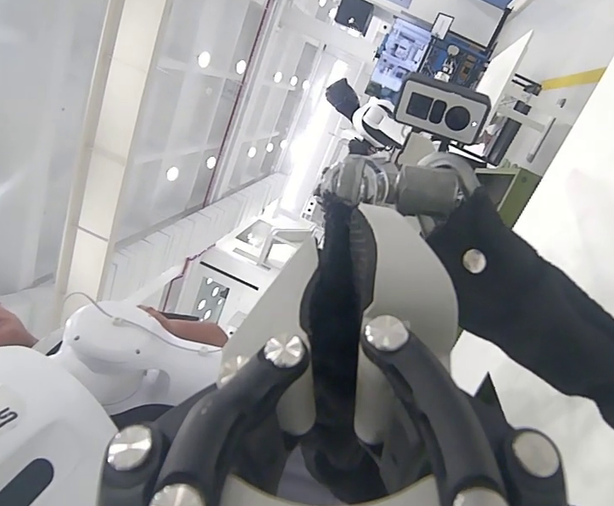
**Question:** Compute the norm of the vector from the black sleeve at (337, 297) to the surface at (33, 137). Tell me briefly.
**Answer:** The black sleeve at (337, 297) and the surface at (33, 137) are 4.22 metres apart.

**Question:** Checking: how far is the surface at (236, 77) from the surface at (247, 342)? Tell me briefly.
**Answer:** Measured in 3D, the distance from the surface at (236, 77) to the surface at (247, 342) is 5.68 metres.

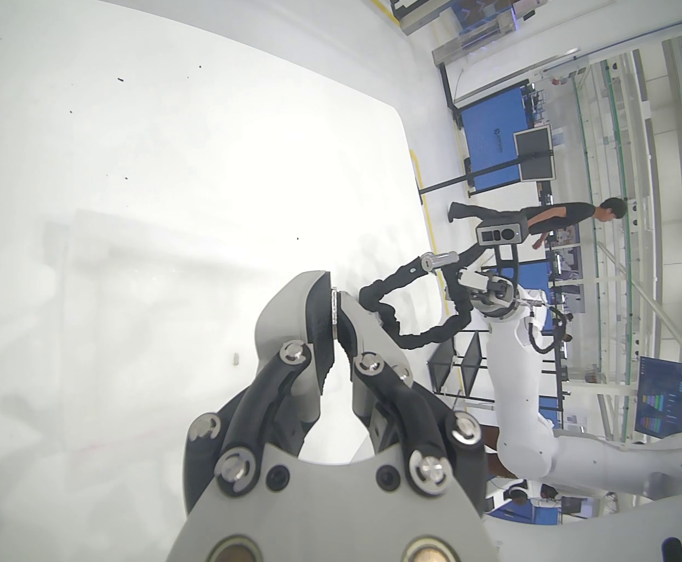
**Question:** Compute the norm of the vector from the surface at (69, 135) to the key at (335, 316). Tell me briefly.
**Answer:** The surface at (69, 135) and the key at (335, 316) are 0.24 metres apart.

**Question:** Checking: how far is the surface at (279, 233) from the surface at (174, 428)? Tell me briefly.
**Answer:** Measured in 3D, the distance from the surface at (279, 233) to the surface at (174, 428) is 0.23 metres.

